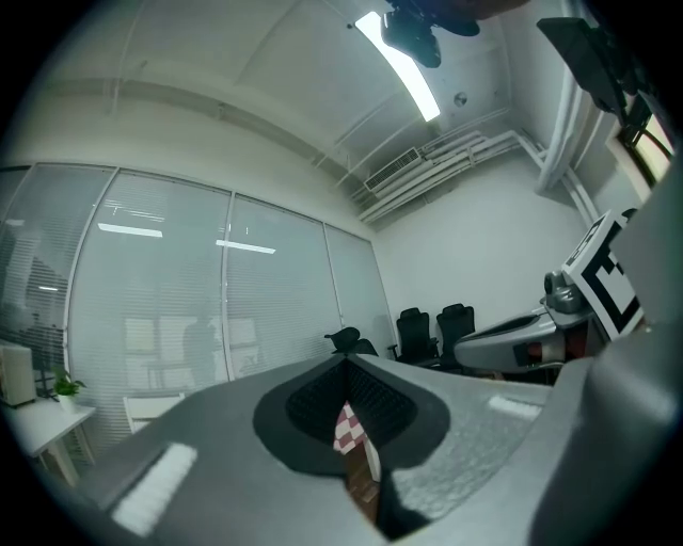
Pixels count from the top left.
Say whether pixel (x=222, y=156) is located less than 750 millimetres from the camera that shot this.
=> no
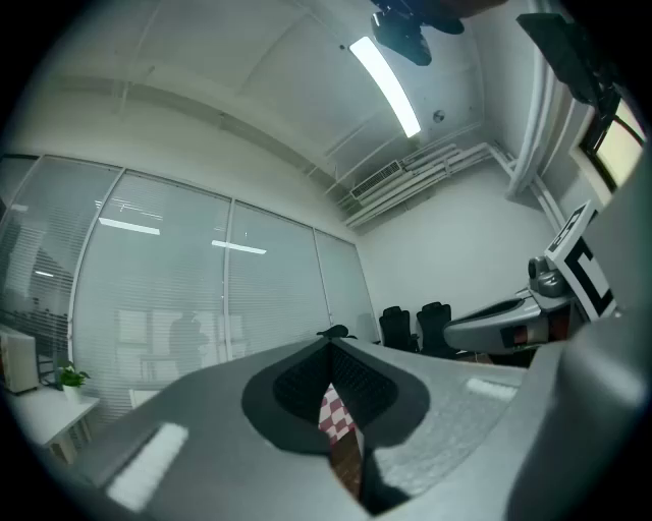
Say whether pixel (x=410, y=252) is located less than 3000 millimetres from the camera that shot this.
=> yes
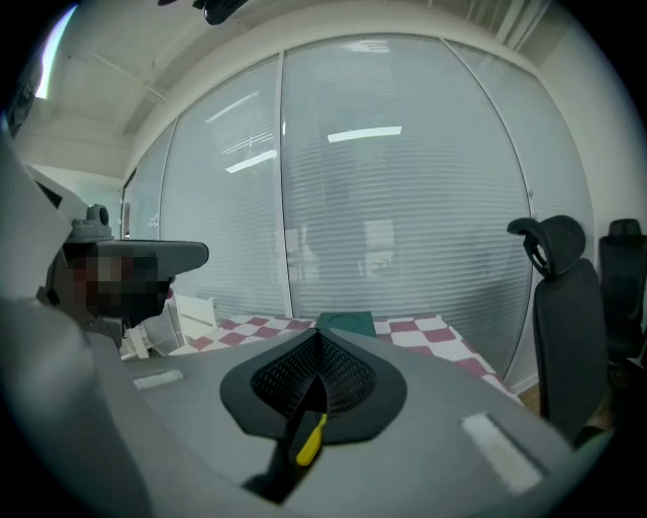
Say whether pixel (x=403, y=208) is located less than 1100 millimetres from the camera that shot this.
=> yes
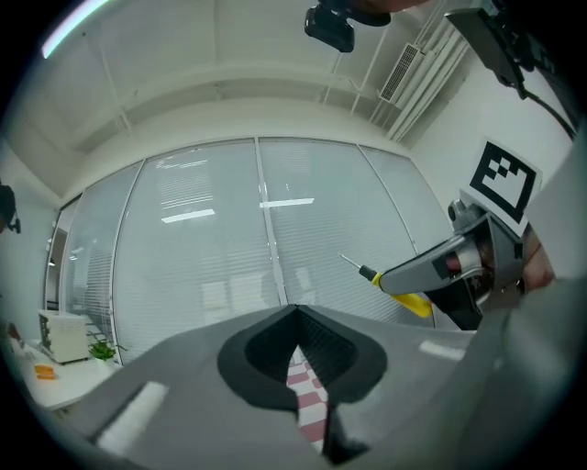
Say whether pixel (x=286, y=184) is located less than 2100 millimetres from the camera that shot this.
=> yes
